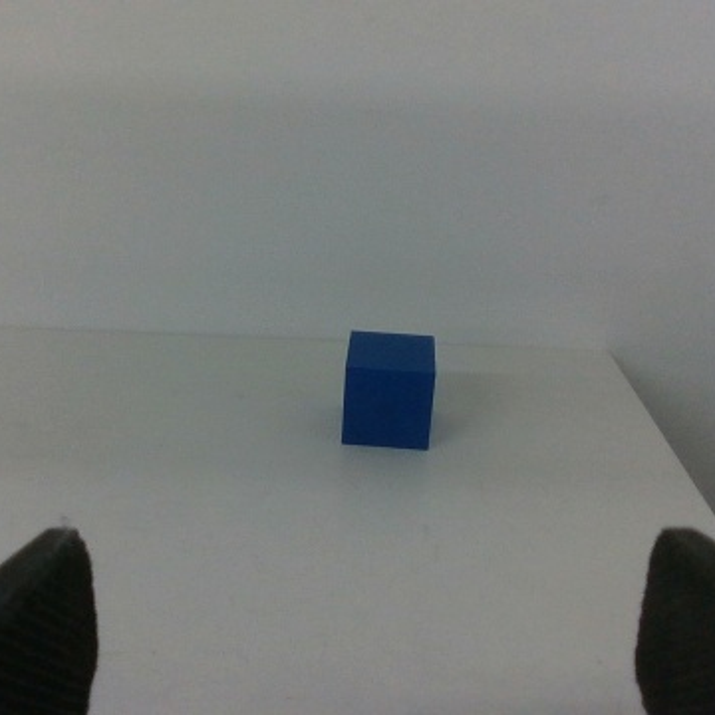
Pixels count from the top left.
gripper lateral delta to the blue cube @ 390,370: Right by 3cm
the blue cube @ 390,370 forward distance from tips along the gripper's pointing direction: 36cm
